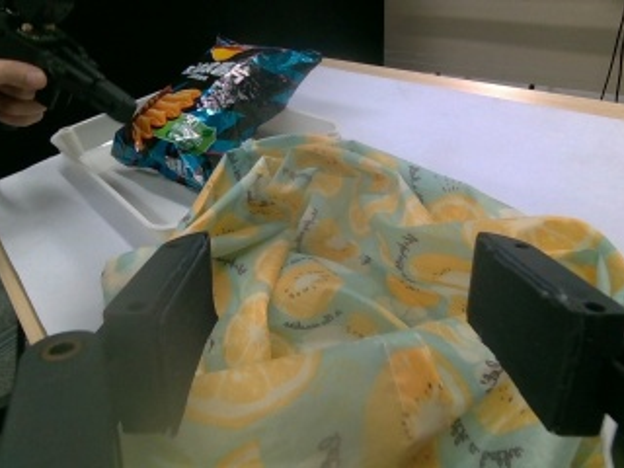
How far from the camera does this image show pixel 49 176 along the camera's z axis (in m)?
0.52

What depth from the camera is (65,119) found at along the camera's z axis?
3.350 ft

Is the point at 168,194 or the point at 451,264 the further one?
the point at 168,194

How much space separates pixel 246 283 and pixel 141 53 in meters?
1.00

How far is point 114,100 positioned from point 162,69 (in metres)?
0.78

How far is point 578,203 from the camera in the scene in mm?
329

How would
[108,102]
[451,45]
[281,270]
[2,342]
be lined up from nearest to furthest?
[281,270], [108,102], [2,342], [451,45]

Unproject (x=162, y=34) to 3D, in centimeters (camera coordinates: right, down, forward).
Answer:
(-37.4, -50.0, 104.6)

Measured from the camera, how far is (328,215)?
26.2 centimetres

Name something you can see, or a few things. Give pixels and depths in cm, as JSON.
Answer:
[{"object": "cloth", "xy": [350, 254], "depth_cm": 25.0}]

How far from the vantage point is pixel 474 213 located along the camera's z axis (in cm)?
21.4

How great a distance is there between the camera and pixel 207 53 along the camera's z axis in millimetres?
452

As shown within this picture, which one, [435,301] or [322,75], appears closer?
[435,301]

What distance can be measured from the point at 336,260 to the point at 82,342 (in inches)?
7.75

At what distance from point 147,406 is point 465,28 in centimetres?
155.8

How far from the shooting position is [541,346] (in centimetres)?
7.6

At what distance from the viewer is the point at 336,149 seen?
26.7 centimetres

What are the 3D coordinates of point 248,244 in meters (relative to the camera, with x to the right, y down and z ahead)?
(-0.041, 0.007, 0.271)
